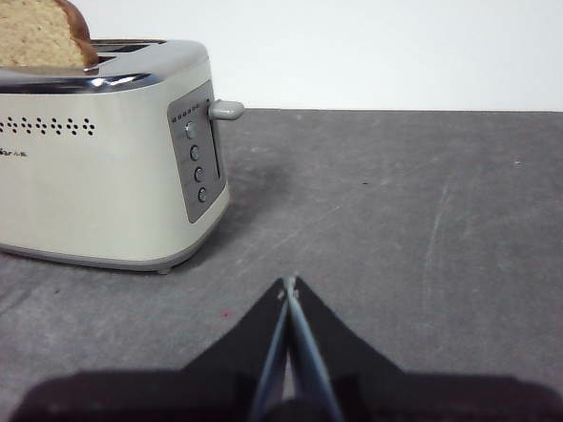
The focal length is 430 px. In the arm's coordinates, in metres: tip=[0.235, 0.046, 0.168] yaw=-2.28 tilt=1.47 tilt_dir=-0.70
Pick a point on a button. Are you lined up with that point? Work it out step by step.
Button: at (191, 131)
Spot straight below the gripper: below the image
Error right in the image ≈ -0.085 m
Error up in the image ≈ 0.258 m
Image right, in the arm's axes = (cos(yaw), sin(yaw)) = (cos(-2.28), sin(-2.28)) = (-0.651, -0.759)
Image up, in the arm's axes = (-sin(yaw), cos(yaw)) = (0.759, -0.651)
Move = error right × image right + error up × image up = -0.085 × (-0.651, -0.759) + 0.258 × (0.759, -0.651) = (0.251, -0.103) m
Goal = tip + move = (0.235, 0.046) + (0.251, -0.103) = (0.486, -0.057) m
Length of the move = √(0.251² + (-0.103)²) = 0.271 m
Lined up (within 0.02 m)? 0.271 ≥ 0.02, so no
